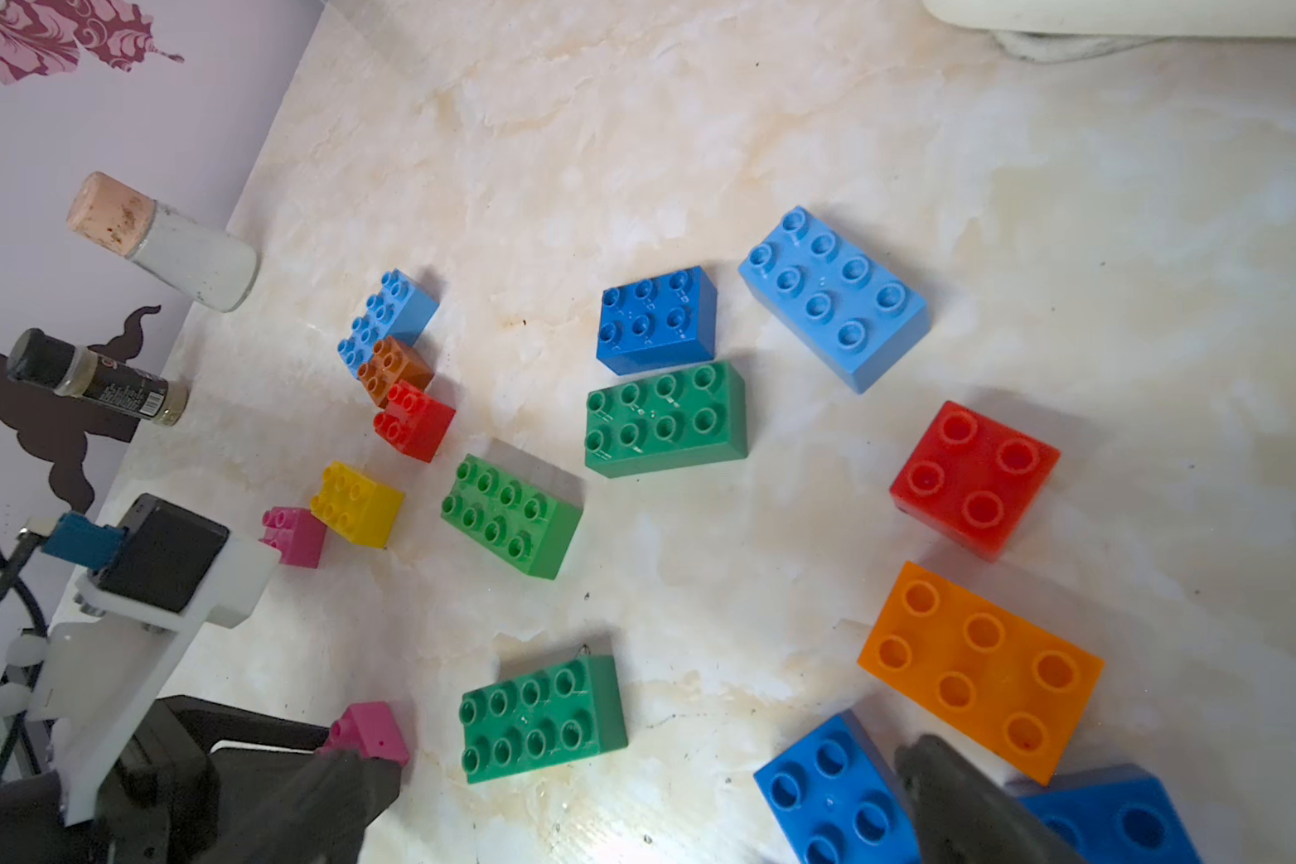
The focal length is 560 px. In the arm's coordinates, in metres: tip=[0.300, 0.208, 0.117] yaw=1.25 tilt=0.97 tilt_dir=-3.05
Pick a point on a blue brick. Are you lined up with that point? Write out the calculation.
Blue brick: at (839, 832)
Going straight down, the gripper lands at: (790, 755)
Offset right in the image ≈ 0.012 m
Offset up in the image ≈ -0.017 m
Image right, in the arm's axes = (cos(yaw), sin(yaw)) = (cos(1.25), sin(1.25)) = (0.315, 0.949)
Image up, in the arm's axes = (-sin(yaw), cos(yaw)) = (-0.949, 0.315)
Move = offset right · image right + offset up · image up = 0.012 · (0.315, 0.949) + (-0.017) · (-0.949, 0.315) = (0.020, 0.006) m
Target = tip + move = (0.300, 0.208) + (0.020, 0.006) = (0.320, 0.214) m
Distance to move = √(0.020² + 0.006²) = 0.021 m
Lined up (within 0.02 m)? 0.021 ≥ 0.02, so no
